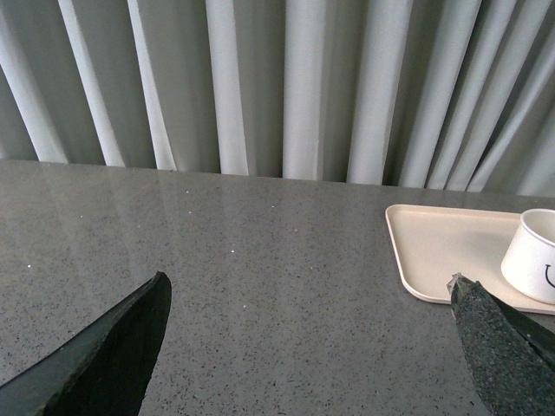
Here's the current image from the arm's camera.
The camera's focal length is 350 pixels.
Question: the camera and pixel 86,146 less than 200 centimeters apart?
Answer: yes

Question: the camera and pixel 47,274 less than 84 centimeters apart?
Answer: yes

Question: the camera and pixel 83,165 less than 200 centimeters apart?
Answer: yes

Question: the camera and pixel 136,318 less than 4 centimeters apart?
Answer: no

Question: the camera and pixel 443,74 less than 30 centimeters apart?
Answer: no

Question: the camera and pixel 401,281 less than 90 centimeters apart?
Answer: yes

